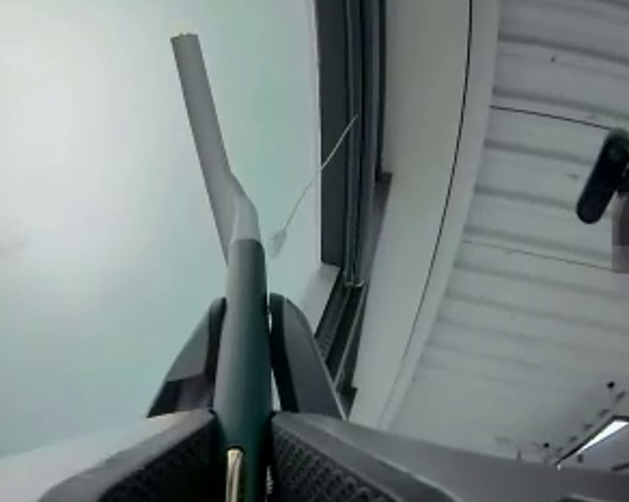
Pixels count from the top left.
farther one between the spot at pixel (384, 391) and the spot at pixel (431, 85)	The spot at pixel (384, 391).
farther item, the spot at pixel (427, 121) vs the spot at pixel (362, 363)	The spot at pixel (362, 363).
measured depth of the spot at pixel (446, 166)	1.37 m.
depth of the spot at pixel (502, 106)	1.37 m.
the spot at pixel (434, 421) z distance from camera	2.76 m.
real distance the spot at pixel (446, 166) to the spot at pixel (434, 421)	2.39 m.
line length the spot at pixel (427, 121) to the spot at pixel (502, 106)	0.44 m.
